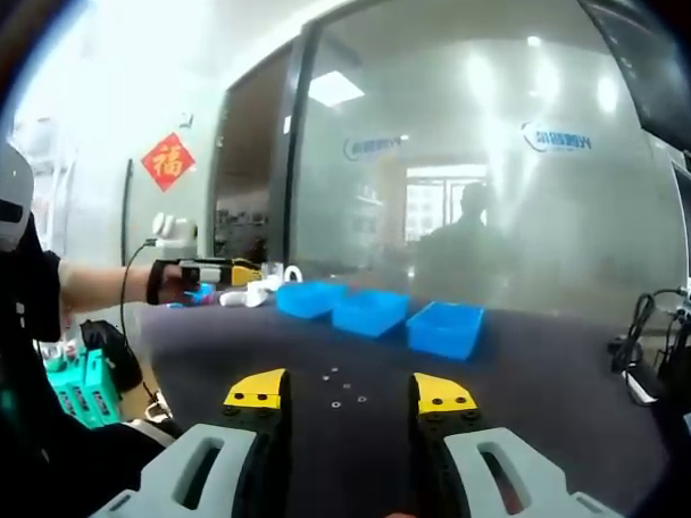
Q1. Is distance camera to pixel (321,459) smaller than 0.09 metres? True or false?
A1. False.

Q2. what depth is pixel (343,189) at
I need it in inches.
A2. 35.1 inches.

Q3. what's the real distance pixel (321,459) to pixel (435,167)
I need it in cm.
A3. 76.0 centimetres.

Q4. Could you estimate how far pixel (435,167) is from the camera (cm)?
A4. 67.8 centimetres.

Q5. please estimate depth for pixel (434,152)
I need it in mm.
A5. 674 millimetres.

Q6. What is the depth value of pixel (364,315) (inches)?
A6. 17.6 inches.

